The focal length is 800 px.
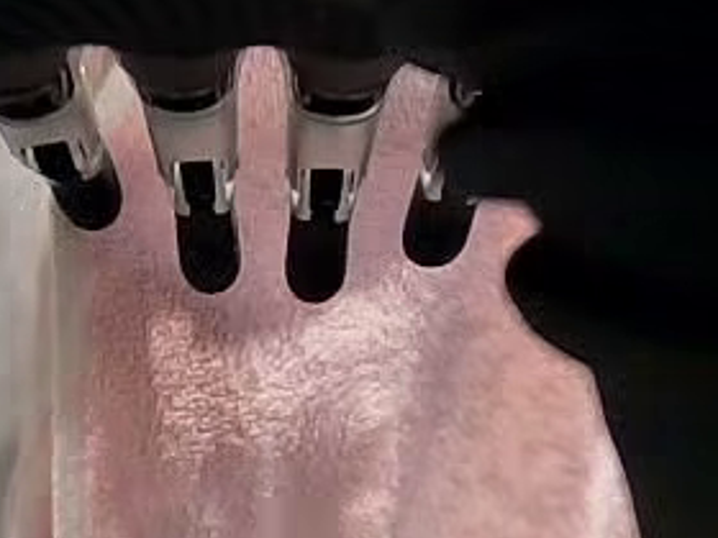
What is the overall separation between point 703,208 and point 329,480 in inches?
7.78

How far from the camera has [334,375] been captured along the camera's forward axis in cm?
23.6

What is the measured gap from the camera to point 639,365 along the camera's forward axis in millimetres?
67

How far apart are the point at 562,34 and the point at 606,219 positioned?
1.4cm

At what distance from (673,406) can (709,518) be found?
1.3 centimetres

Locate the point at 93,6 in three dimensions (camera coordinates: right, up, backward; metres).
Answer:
(-0.027, 0.026, -0.082)

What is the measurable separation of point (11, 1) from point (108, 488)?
0.15 metres

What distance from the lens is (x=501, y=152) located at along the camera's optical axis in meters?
0.07

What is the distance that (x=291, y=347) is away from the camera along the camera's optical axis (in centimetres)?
23.1

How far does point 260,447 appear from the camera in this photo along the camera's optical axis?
229 millimetres

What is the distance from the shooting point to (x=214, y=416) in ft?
0.73

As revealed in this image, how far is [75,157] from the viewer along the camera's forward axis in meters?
0.13

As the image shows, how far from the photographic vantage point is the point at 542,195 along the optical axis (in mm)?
67

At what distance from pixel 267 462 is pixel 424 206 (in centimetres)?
10.2

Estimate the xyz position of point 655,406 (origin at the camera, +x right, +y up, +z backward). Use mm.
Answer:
(24, -12, -68)

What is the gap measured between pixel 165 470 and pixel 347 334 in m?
0.07

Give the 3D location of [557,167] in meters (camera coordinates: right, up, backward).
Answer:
(0.015, 0.007, -0.063)

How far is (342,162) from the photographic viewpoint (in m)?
0.14
